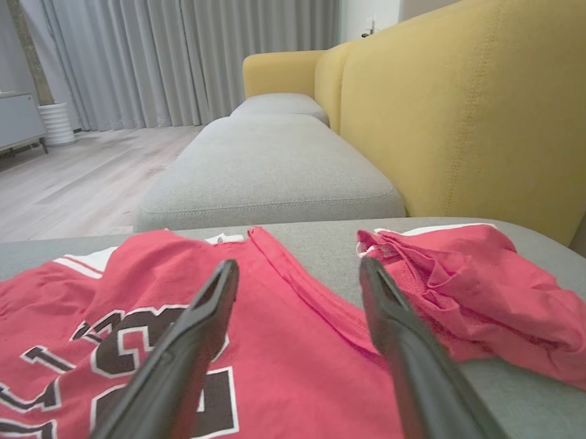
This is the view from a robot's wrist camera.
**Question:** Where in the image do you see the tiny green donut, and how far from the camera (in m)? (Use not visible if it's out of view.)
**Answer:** not visible

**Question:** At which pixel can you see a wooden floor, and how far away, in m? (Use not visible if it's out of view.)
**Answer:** (56,182), 1.8 metres

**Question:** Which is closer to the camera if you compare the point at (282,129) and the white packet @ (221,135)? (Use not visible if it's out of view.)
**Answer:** not visible

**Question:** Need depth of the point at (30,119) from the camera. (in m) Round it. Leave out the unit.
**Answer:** 2.4

